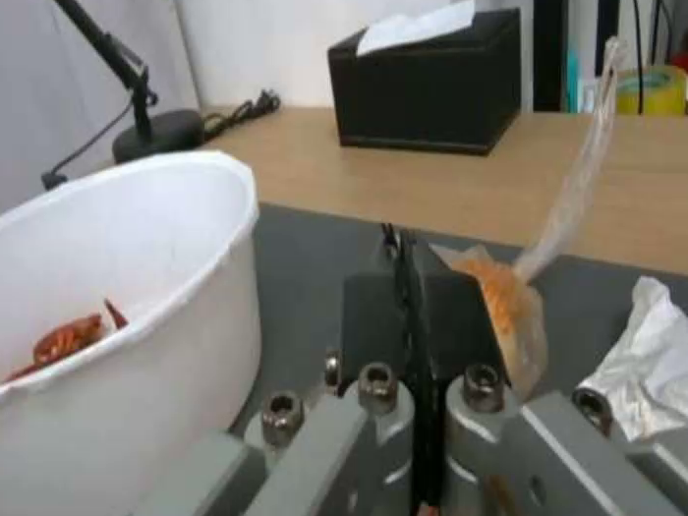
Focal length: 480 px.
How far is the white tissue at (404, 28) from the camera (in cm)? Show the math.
Real size ~ 12.9 cm
Endpoints: (360, 39), (474, 12)
Size in pixels = sqrt((474 - 360)**2 + (39 - 12)**2) = 117 px
Distance from the camera = focal length * real size / size in pixels = 480 * 12.9 / 117 = 52.9 cm
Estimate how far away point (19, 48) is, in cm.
96.6
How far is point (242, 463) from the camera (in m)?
0.074
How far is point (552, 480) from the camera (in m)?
0.072
